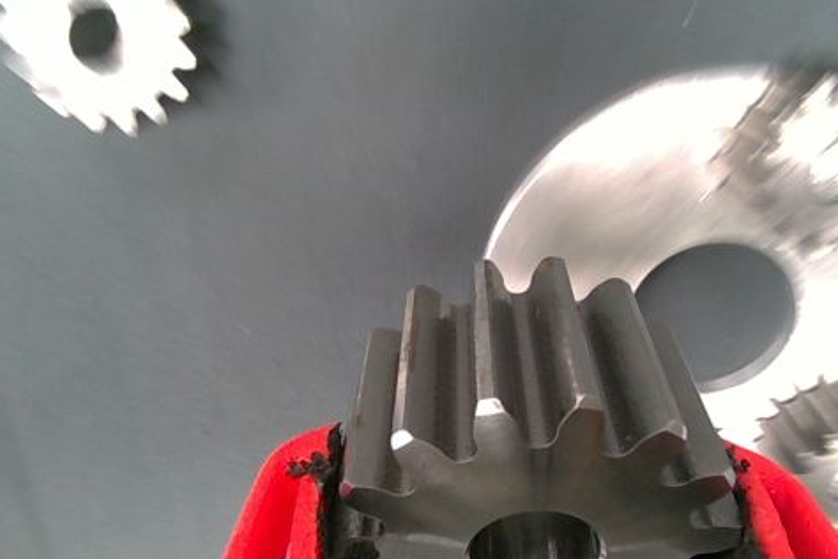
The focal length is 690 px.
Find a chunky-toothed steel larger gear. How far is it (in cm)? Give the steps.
Pixel: (538, 462)
Edges: (343, 482), (717, 435)
Size in pixels = √((717 − 343)² + (482 − 435)²) = 377 px
Physical size ≈ 4.3 cm
Distance = focal length × physical size ÷ size in pixels = 690 × 4.3 ÷ 377 = 7.9 cm
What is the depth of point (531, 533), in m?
0.088
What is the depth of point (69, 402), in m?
0.227
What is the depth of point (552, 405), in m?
0.076
